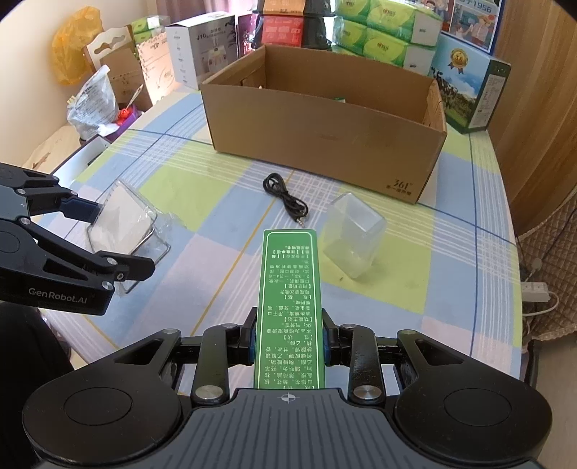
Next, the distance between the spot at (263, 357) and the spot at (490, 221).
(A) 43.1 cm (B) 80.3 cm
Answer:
(A) 43.1 cm
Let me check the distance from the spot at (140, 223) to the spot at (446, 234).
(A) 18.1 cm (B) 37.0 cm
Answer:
(B) 37.0 cm
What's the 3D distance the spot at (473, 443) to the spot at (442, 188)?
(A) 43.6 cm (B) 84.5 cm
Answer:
(A) 43.6 cm
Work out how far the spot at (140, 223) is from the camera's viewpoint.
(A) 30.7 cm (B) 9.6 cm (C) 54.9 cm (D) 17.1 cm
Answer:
(D) 17.1 cm
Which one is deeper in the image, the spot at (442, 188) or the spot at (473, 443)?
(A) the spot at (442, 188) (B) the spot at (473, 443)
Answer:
(A) the spot at (442, 188)
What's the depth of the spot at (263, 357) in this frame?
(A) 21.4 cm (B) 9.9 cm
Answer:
(B) 9.9 cm
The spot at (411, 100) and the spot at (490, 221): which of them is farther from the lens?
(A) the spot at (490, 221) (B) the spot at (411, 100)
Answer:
(B) the spot at (411, 100)
